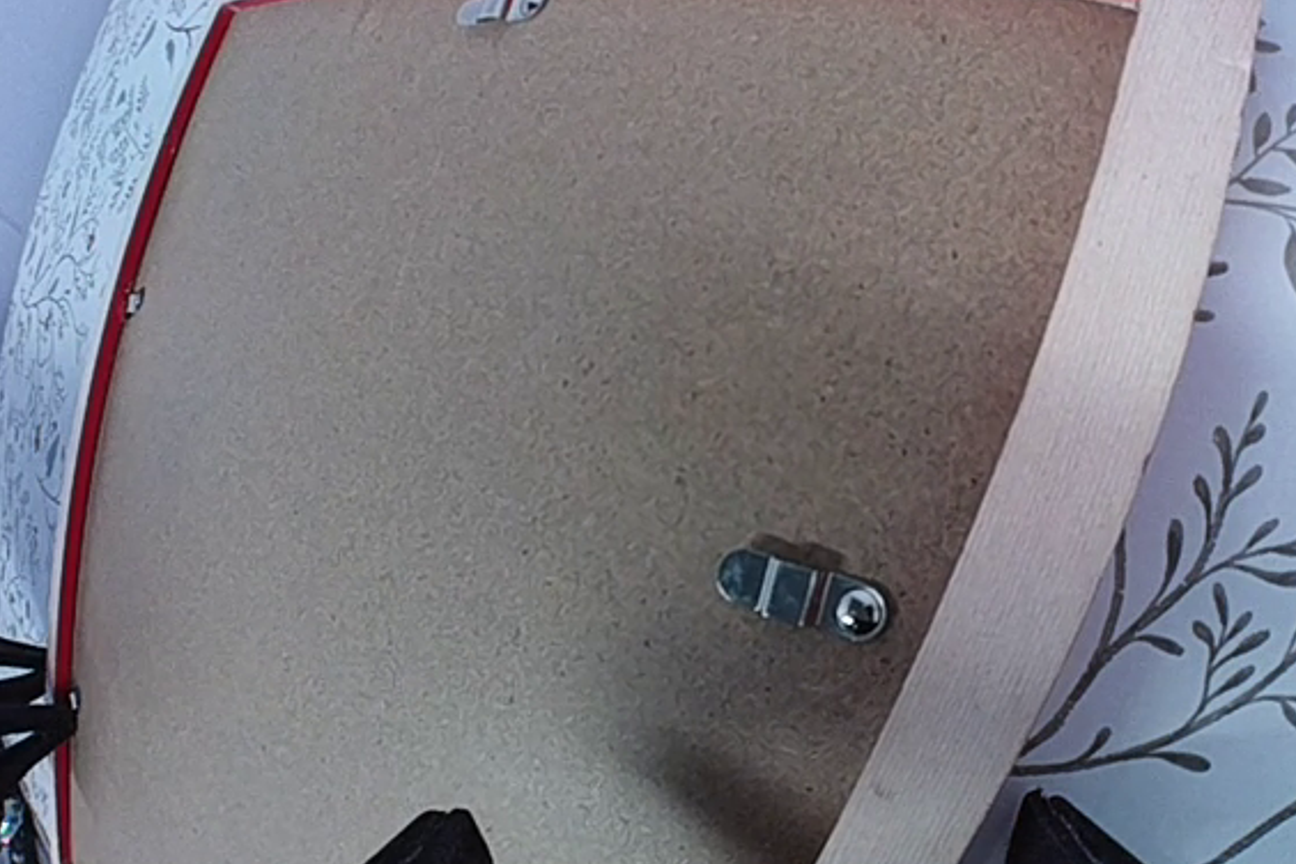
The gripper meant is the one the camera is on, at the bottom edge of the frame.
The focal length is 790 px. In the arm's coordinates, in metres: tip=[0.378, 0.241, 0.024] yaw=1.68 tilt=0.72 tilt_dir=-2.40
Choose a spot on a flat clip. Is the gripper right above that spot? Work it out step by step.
Flat clip: pixel (803, 591)
Where the gripper would land: (788, 821)
Offset right in the image ≈ 0.004 m
Offset up in the image ≈ 0.035 m
Image right, in the arm's axes = (cos(yaw), sin(yaw)) = (cos(1.68), sin(1.68)) = (-0.109, 0.994)
Image up, in the arm's axes = (-sin(yaw), cos(yaw)) = (-0.994, -0.109)
Move = offset right * image right + offset up * image up = 0.004 * (-0.109, 0.994) + 0.035 * (-0.994, -0.109) = (-0.035, 0.000) m
Target = tip + move = (0.378, 0.241) + (-0.035, 0.000) = (0.343, 0.241) m
Length of the move = sqrt((-0.035)^2 + 0.000^2) = 0.035 m
Lined up (within 0.02 m)? 0.035 >= 0.02, so no
